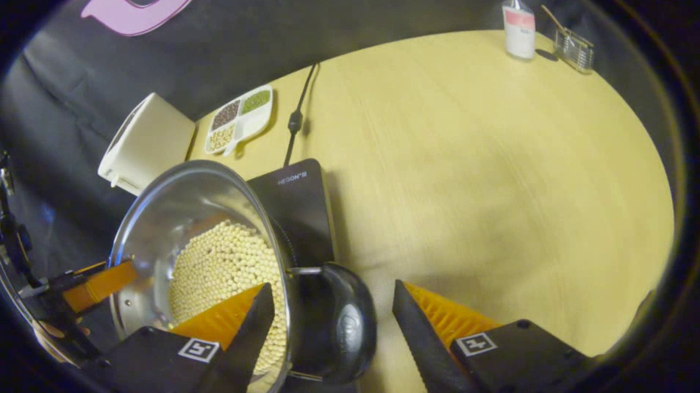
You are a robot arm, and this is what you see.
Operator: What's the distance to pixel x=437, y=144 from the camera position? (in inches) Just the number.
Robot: 10.6
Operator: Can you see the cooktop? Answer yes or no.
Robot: yes
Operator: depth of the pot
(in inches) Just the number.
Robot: 8.9
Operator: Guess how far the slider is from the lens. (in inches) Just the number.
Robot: not in frame
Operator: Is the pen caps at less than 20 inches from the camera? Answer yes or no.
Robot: not in view
